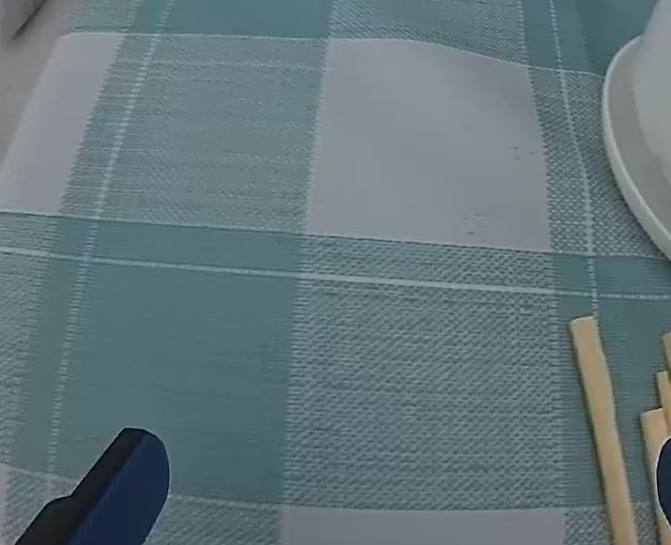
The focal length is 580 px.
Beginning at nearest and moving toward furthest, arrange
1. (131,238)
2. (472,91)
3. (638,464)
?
(638,464) < (131,238) < (472,91)

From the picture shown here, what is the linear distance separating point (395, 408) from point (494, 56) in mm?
127

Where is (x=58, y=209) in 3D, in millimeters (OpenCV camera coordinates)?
(-85, -19, 162)

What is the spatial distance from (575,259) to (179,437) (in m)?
0.122

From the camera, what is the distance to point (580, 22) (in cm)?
19.9

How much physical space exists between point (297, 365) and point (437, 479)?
46 millimetres

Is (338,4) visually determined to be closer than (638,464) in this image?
No

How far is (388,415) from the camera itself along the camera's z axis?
143mm

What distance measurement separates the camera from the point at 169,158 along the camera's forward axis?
6.70 inches

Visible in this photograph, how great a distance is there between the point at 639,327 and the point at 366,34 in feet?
0.437

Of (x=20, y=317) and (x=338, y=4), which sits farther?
(x=338, y=4)

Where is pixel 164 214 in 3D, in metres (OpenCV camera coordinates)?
(-0.050, -0.017, 0.163)

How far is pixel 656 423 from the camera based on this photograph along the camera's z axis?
13.8cm

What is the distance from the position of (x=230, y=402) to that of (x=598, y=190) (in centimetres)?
12.6

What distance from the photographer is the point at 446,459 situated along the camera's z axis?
139 mm

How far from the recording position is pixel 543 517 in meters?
0.132

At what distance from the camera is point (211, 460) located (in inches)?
5.41

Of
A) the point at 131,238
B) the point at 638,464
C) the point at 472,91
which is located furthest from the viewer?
the point at 472,91

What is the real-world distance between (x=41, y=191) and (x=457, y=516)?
153 millimetres

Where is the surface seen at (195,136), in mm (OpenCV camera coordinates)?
(-44, -42, 173)

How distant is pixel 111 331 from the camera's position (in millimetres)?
149

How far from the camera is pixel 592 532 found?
13.0 centimetres

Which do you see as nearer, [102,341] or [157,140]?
[102,341]
